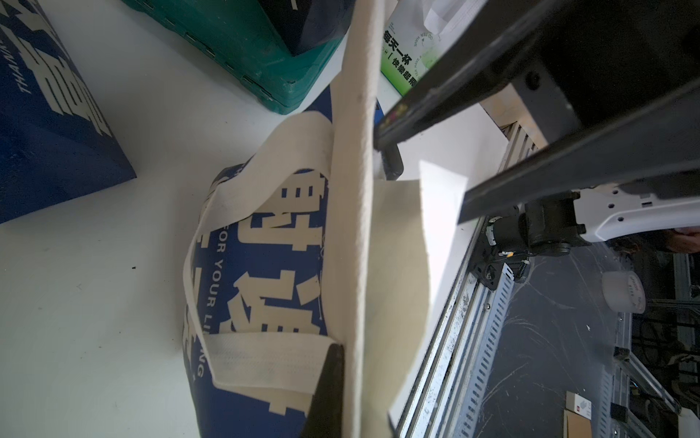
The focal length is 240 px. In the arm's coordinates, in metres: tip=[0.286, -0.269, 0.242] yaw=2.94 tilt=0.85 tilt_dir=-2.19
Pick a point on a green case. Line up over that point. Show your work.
Green case: at (227, 28)
Where the gripper would land: (270, 315)
Offset right in the picture ≈ -0.084 m
Offset up in the picture ≈ 0.295 m
Picture right, in the arm's axes = (cos(yaw), sin(yaw)) = (cos(2.94), sin(2.94)) = (-0.980, 0.200)
Picture up, in the arm's axes = (-sin(yaw), cos(yaw)) = (-0.200, -0.980)
Move = offset right * picture right + offset up * picture up = -0.084 * (-0.980, 0.200) + 0.295 * (-0.200, -0.980) = (0.023, -0.306) m
New position = tip + move = (0.286, -0.269) + (0.023, -0.306) = (0.309, -0.575) m
Length of the move = sqrt(0.023^2 + (-0.306)^2) = 0.307 m
Already lined up (within 0.02 m)? 0.307 >= 0.02, so no
